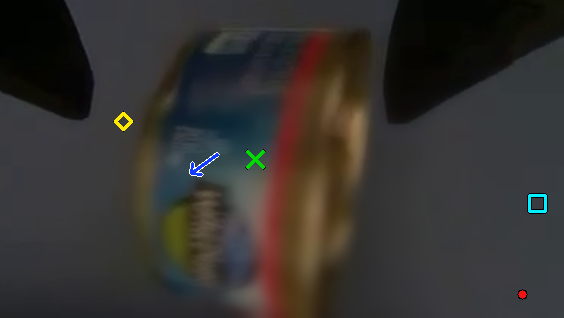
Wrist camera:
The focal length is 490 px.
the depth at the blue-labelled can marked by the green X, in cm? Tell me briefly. The camera is 11.0 centimeters from the blue-labelled can marked by the green X.
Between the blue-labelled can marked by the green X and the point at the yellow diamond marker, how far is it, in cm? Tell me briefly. approx 11.1 centimeters
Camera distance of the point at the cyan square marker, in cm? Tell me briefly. I'd say 17.6 centimeters.
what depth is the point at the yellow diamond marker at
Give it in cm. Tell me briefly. About 20.2 centimeters from the camera.
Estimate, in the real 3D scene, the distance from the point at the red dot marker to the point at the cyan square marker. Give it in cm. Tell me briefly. Somewhere around 3.3 centimeters.
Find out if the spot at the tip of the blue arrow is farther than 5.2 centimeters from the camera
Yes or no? yes
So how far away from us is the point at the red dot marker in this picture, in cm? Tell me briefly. The point at the red dot marker sits about 17.5 centimeters away.
